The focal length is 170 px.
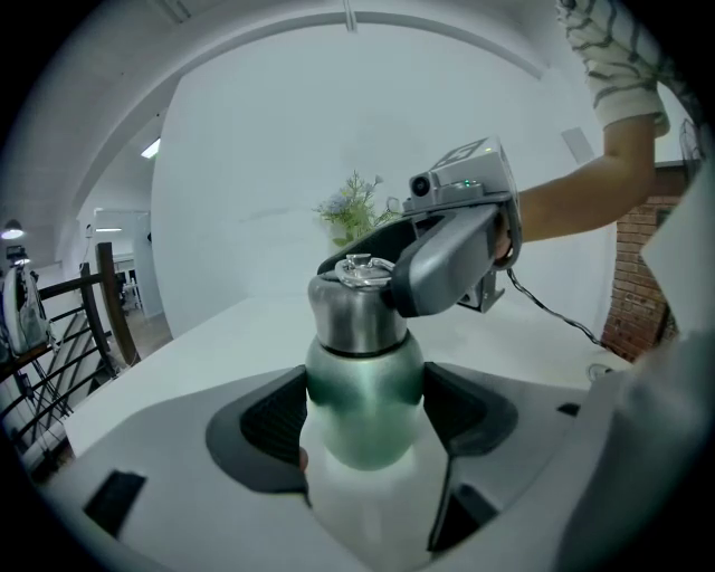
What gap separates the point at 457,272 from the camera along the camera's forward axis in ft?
0.206

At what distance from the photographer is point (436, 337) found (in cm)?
27.1

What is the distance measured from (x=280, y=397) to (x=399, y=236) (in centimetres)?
14.8

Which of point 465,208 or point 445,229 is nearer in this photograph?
point 445,229

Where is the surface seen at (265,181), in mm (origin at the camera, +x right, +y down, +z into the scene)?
(-317, -348, 468)

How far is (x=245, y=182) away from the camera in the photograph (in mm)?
464

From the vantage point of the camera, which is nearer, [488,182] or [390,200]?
[488,182]

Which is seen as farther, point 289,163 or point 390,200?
point 289,163

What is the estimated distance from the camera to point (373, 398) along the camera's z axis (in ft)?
0.261

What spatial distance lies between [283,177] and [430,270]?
607mm

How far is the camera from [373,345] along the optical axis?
0.081 meters

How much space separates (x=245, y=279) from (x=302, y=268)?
22.7 centimetres

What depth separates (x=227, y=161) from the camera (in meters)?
0.438

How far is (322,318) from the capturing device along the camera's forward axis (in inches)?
3.34

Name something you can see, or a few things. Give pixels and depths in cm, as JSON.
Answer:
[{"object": "bottle", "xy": [365, 384], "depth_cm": 7.9}]

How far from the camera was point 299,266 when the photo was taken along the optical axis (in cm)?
53.8

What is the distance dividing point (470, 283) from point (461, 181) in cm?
9.8

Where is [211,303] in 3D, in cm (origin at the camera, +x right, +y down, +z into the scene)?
(-60.8, 7.4, 55.8)
